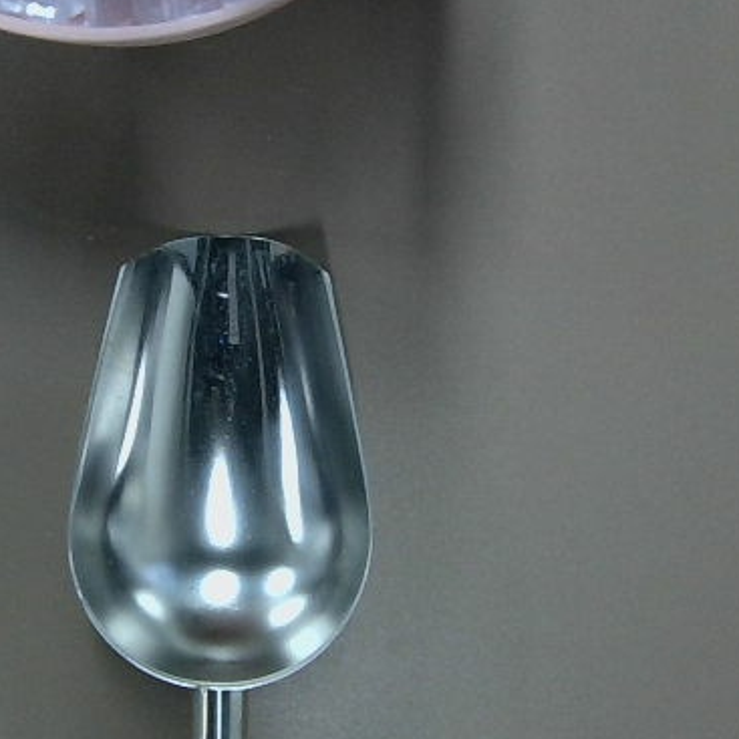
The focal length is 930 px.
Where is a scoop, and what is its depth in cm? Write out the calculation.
Position in the image: (218, 524)
Endpoints: (69, 543), (369, 543)
Size in pixels = 369 − 69 = 300 px
Real size ≈ 9.7 cm
Distance = focal length × real size / size in pixels = 930 × 9.7 / 300 = 30.1 cm
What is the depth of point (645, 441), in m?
0.328
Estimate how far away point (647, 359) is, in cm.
32.6
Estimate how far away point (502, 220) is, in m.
0.322
